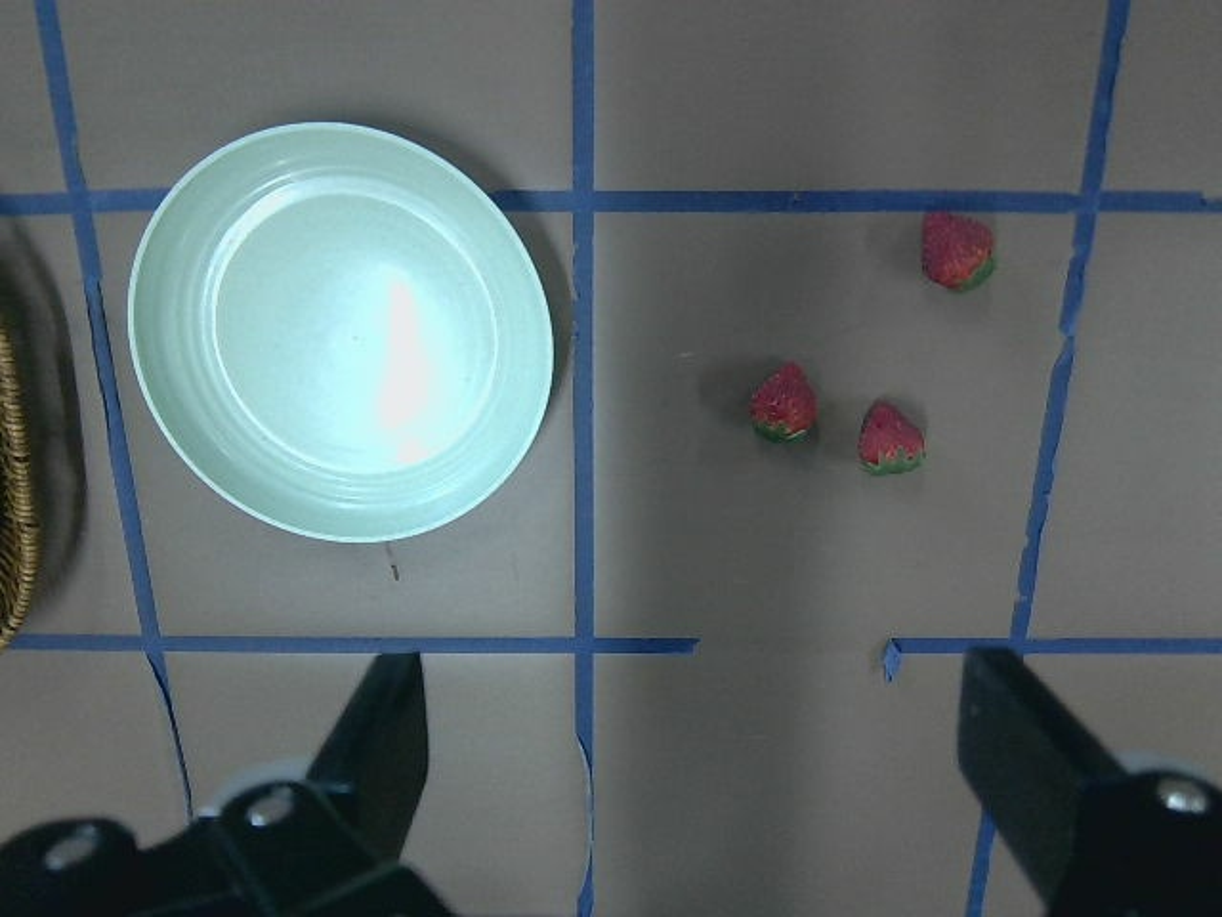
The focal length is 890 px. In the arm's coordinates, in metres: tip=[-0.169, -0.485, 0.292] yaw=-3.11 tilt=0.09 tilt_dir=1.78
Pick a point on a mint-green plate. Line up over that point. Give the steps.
Mint-green plate: at (340, 325)
Going straight down, the gripper lands at: (653, 361)
Error right in the picture ≈ -0.151 m
Error up in the picture ≈ 0.021 m
Picture right, in the arm's axes = (cos(yaw), sin(yaw)) = (cos(-3.11), sin(-3.11)) = (-1.000, -0.032)
Picture up, in the arm's axes = (-sin(yaw), cos(yaw)) = (0.032, -1.000)
Move = error right × picture right + error up × picture up = -0.151 × (-1.000, -0.032) + 0.021 × (0.032, -1.000) = (0.152, -0.016) m
Target = tip + move = (-0.169, -0.485) + (0.152, -0.016) = (-0.017, -0.501) m
Length of the move = √(0.152² + (-0.016)²) = 0.153 m
Lined up already (within 0.02 m)? 0.153 ≥ 0.02, so no
